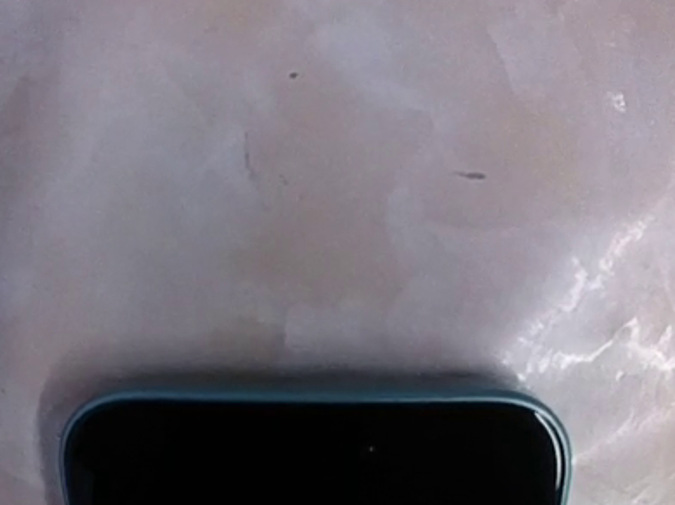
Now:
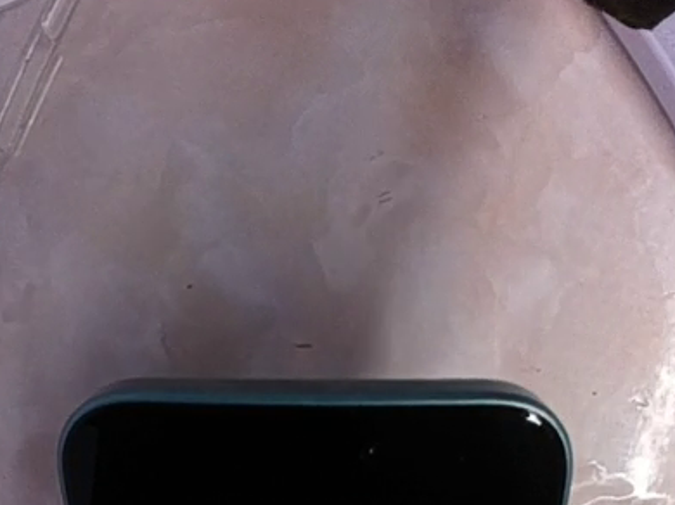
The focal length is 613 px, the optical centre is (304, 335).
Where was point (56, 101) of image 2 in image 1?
out of view
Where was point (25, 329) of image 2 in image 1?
[14, 147]
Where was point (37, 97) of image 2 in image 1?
out of view
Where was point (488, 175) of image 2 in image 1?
out of view
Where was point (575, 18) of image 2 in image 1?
out of view
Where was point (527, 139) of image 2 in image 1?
out of view
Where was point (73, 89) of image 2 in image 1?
out of view
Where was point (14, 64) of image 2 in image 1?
out of view
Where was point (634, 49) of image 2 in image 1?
out of view
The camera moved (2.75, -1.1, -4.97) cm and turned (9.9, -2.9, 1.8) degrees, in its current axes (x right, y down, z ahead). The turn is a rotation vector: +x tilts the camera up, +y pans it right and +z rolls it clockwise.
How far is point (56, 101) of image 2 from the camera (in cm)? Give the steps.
Match in image 1: out of view, so can't triangulate
Depth ≈ 13.8 cm
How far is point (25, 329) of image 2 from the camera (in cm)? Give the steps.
Match in image 1: (14, 147)
Lens distortion: too large to triangulate
Depth ≈ 13.9 cm
